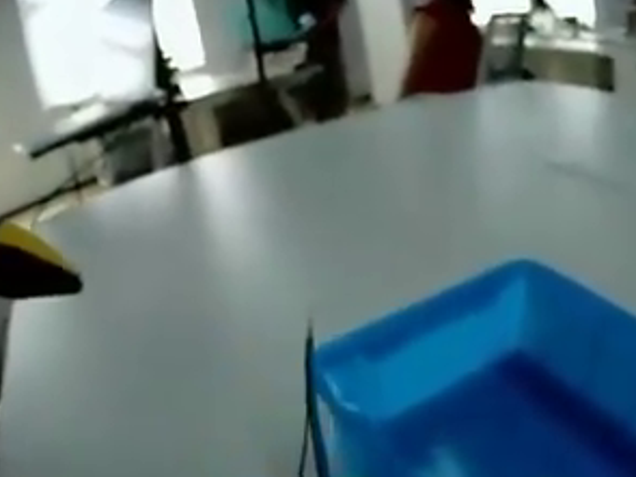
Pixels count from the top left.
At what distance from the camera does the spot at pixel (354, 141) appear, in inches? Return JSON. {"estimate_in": 26.5}
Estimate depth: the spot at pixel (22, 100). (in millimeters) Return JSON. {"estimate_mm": 3436}
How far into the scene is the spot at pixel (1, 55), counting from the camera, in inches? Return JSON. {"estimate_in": 126.4}
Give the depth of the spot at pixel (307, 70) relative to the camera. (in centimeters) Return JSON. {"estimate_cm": 224.5}
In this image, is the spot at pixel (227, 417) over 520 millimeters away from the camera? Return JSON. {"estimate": false}
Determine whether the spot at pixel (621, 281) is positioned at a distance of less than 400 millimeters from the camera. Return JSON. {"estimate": true}
